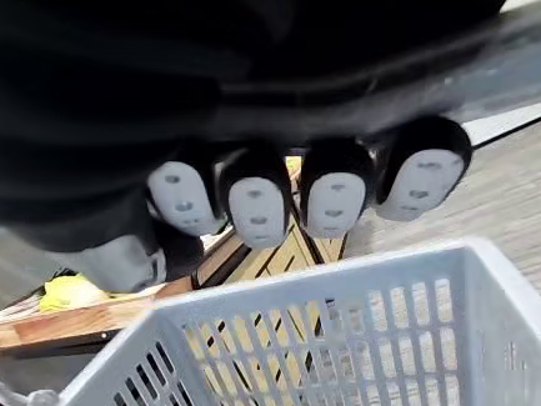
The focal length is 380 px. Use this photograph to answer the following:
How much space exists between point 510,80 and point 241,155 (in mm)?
48

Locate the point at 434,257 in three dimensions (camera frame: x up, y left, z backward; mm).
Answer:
(-36, -106, -247)

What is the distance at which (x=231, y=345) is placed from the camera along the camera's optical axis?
1.011 feet

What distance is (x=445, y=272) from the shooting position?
9.72 inches

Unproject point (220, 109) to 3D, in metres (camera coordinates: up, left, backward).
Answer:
(0.017, 0.009, -0.071)

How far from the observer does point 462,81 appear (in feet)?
0.222

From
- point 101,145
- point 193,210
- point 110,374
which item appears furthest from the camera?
point 110,374

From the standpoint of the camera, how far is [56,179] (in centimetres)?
6.1

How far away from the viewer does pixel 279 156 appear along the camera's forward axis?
0.263 ft

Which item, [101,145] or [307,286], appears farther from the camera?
[307,286]

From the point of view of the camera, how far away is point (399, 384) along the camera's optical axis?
0.891ft

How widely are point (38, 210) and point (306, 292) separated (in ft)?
0.808

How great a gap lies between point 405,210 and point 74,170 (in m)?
0.068

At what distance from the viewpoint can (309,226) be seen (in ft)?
0.291

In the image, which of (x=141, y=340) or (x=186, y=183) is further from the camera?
(x=141, y=340)

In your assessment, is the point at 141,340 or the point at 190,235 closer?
the point at 190,235

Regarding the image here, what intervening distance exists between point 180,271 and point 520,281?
0.153 metres

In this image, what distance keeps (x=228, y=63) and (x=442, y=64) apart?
3.5 cm

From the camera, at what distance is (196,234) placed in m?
0.088

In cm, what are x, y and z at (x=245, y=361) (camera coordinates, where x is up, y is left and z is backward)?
(-13.6, 2.1, -31.0)

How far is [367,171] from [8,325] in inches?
38.58

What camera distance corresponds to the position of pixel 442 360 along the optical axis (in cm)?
25.9

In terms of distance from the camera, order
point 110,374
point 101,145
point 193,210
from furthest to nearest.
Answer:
point 110,374, point 193,210, point 101,145
